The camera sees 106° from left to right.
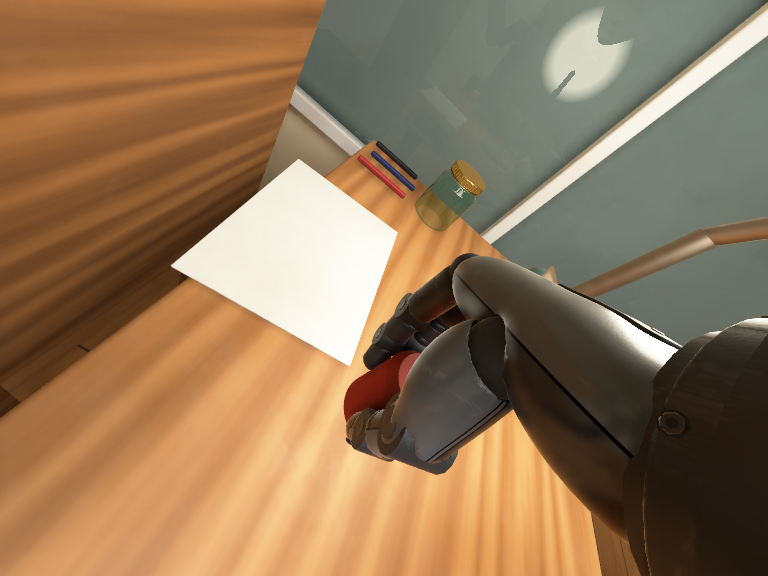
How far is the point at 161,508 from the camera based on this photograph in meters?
0.208

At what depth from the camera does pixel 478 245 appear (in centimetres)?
74.7

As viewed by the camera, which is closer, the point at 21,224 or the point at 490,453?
the point at 21,224

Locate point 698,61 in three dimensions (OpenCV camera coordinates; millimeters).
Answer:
(658, -474, 603)

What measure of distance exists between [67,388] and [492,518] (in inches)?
17.63

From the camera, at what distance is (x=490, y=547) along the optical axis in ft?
1.103

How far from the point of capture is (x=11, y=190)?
0.216 m

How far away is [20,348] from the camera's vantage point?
0.332 m

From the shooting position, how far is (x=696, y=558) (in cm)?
3.5

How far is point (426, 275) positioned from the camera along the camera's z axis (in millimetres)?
545

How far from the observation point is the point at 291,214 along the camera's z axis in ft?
1.393

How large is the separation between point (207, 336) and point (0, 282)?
0.180m

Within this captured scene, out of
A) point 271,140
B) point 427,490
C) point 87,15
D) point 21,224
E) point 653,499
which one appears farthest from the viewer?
point 271,140

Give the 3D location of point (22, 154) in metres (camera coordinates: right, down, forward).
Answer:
(-0.260, -0.096, 0.207)

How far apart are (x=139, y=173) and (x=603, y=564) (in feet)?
7.485

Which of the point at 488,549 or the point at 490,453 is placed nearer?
the point at 488,549

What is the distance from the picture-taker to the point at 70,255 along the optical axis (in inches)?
12.00

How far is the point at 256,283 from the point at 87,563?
0.239m

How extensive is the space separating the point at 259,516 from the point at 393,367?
19.8 centimetres

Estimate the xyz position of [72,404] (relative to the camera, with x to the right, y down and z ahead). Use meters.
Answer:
(-0.226, 0.085, 0.209)

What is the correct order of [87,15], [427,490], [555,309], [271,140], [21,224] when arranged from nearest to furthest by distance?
[555,309] → [87,15] → [21,224] → [427,490] → [271,140]

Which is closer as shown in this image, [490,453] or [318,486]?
[318,486]

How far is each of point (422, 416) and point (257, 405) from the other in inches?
9.39
